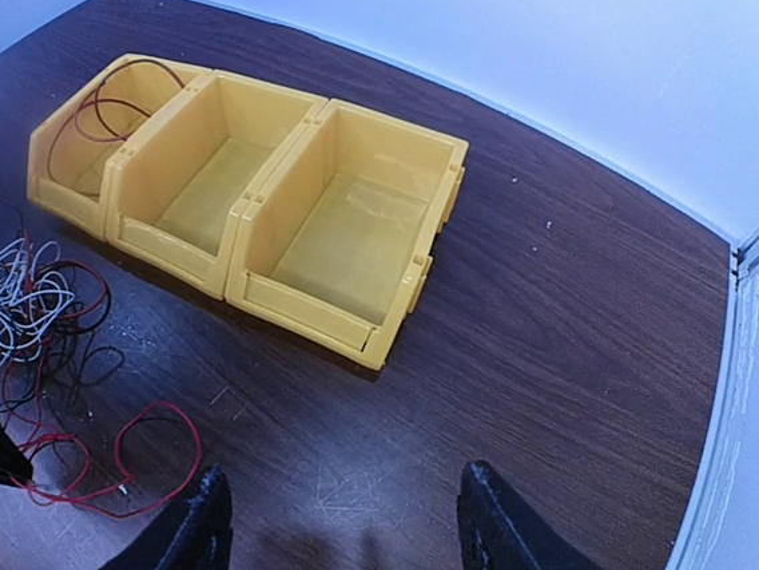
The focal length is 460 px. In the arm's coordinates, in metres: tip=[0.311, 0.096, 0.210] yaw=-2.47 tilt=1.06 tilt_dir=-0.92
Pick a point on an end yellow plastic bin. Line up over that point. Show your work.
End yellow plastic bin: at (329, 262)
Spot straight below the gripper: (335, 523)
Offset right in the image ≈ -0.005 m
Offset up in the image ≈ 0.197 m
Image right, in the arm's axes = (cos(yaw), sin(yaw)) = (cos(-2.47), sin(-2.47)) = (-0.783, -0.622)
Image up, in the arm's axes = (-sin(yaw), cos(yaw)) = (0.622, -0.783)
Move = offset right * image right + offset up * image up = -0.005 * (-0.783, -0.622) + 0.197 * (0.622, -0.783) = (0.126, -0.151) m
Target = tip + move = (0.311, 0.096) + (0.126, -0.151) = (0.437, -0.055) m
Length of the move = sqrt(0.126^2 + (-0.151)^2) = 0.197 m
Lined up before moving (within 0.02 m)? 0.197 >= 0.02, so no
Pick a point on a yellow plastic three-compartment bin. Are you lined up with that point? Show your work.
Yellow plastic three-compartment bin: at (299, 205)
Spot straight below the gripper: (335, 523)
Offset right in the image ≈ -0.028 m
Offset up in the image ≈ 0.233 m
Image right, in the arm's axes = (cos(yaw), sin(yaw)) = (cos(-2.47), sin(-2.47)) = (-0.783, -0.622)
Image up, in the arm's axes = (-sin(yaw), cos(yaw)) = (0.622, -0.783)
Move = offset right * image right + offset up * image up = -0.028 * (-0.783, -0.622) + 0.233 * (0.622, -0.783) = (0.167, -0.165) m
Target = tip + move = (0.311, 0.096) + (0.167, -0.165) = (0.478, -0.069) m
Length of the move = sqrt(0.167^2 + (-0.165)^2) = 0.235 m
Lined up (within 0.02 m)? 0.235 >= 0.02, so no
